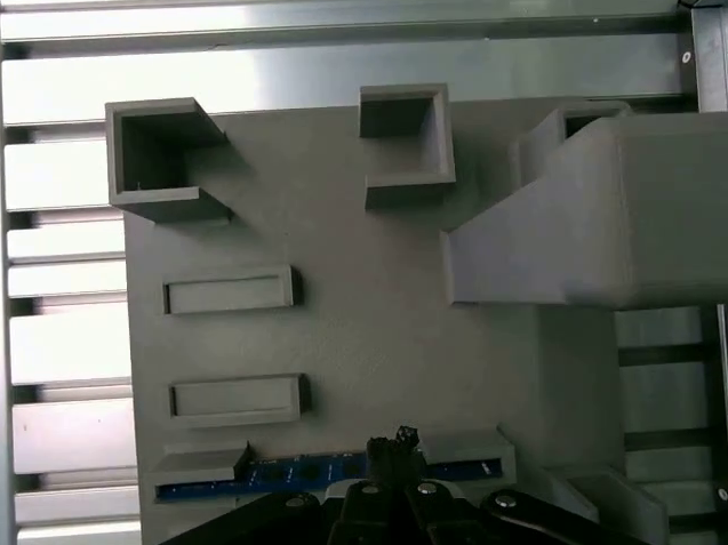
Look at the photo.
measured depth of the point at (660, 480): 20.9 centimetres.
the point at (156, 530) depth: 19.4 centimetres.
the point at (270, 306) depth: 19.0 centimetres.
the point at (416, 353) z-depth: 20.1 centimetres.
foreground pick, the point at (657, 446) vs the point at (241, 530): The point at (241, 530).
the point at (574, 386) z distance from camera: 20.2 centimetres.
